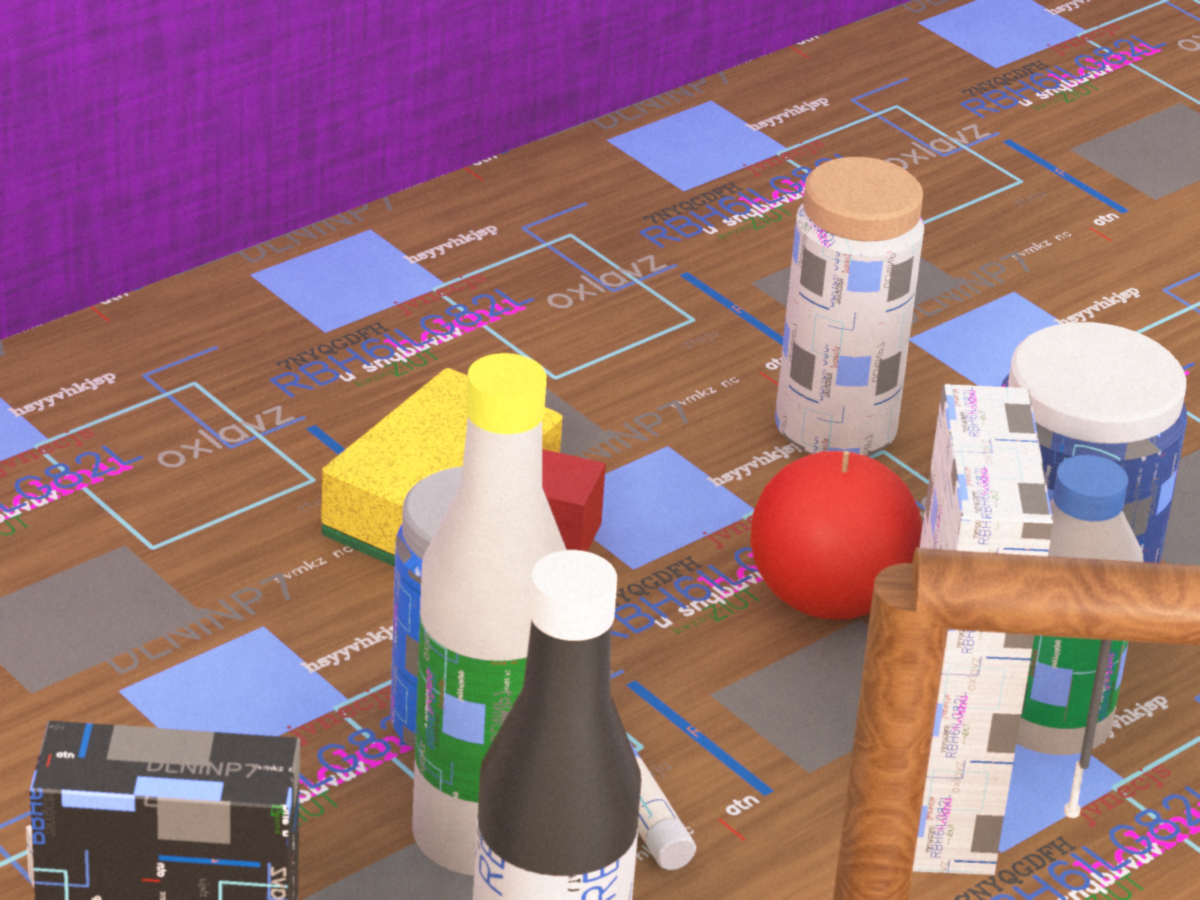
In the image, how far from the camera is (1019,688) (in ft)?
4.640

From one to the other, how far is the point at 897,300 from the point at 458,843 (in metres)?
0.372

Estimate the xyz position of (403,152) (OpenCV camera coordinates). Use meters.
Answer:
(-0.105, -0.159, 1.878)

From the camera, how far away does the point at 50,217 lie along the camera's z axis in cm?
173.5

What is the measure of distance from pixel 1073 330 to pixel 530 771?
42.2 centimetres

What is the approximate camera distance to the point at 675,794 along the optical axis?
150.4cm

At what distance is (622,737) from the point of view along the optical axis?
128.4cm

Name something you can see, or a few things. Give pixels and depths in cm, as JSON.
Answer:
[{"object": "bottle", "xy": [479, 602], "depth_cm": 137.4}, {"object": "bolt", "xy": [1072, 806], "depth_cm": 128.1}]

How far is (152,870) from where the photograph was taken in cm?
122.9

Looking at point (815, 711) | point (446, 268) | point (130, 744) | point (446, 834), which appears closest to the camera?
point (130, 744)

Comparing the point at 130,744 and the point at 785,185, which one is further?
the point at 785,185

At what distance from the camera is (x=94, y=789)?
1211 millimetres

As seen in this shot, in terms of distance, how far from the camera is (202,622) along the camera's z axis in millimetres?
1580

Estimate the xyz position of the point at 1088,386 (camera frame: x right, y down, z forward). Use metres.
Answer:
(0.214, -0.028, 1.540)

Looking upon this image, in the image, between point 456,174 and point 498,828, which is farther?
point 456,174

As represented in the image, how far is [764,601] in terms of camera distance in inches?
63.65

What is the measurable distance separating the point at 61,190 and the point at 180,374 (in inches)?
4.24

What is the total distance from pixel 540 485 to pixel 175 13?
0.460 m
